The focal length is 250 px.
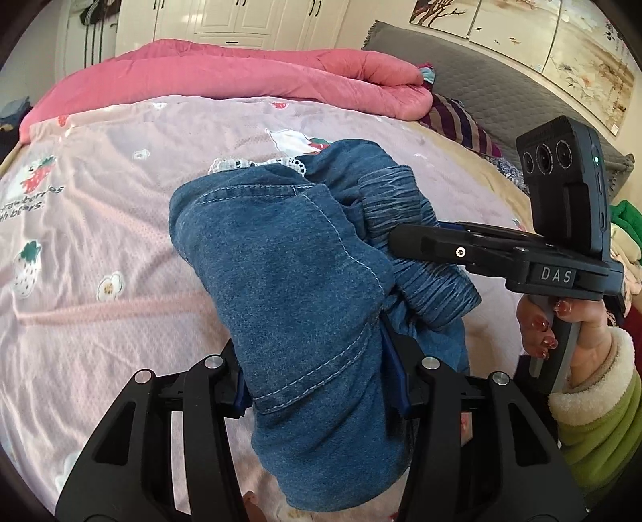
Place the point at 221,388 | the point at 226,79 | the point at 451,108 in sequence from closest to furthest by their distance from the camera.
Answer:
the point at 221,388 → the point at 226,79 → the point at 451,108

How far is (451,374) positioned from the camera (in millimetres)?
67

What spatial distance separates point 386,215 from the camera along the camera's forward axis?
0.128 metres

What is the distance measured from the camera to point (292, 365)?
73mm

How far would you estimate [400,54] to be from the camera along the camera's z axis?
51.94 inches

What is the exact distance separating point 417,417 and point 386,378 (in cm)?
2.4

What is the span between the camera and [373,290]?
9.1 cm

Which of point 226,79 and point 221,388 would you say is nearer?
point 221,388

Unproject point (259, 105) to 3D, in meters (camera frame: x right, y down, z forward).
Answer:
(-0.142, -0.345, 0.480)

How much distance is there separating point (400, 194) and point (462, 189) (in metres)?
0.454

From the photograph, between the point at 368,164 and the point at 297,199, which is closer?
the point at 297,199

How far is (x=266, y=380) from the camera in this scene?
7.0 cm

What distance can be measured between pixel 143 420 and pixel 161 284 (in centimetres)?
17.3

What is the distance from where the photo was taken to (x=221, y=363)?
75 mm

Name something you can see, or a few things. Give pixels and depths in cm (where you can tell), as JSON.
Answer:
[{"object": "pink bed sheet", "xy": [99, 225]}, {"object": "grey headboard", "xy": [482, 83], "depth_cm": 96.2}, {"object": "rolled pink quilt", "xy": [241, 76], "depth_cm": 48.8}, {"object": "striped cushion", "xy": [456, 120], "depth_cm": 90.8}]

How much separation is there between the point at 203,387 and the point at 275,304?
3.7 centimetres

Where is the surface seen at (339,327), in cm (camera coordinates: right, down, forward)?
(0.6, 2.4, 8.2)

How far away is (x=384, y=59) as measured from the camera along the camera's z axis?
0.819 meters
